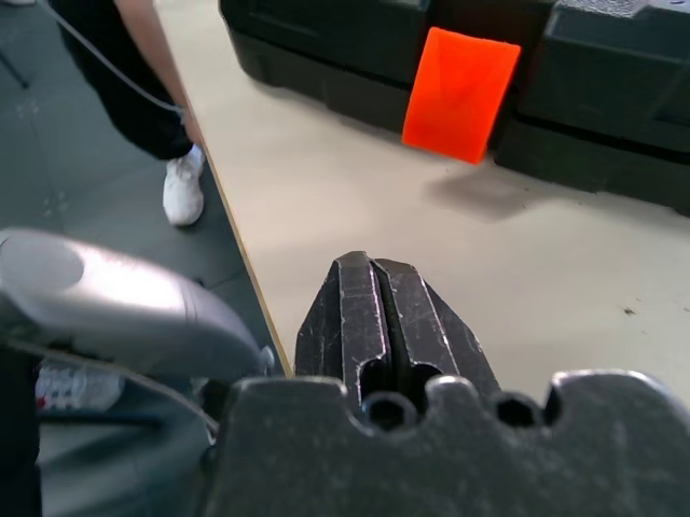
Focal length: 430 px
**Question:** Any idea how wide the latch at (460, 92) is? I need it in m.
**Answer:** Approximately 0.030 m

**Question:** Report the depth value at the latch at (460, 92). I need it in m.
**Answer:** Approximately 0.142 m

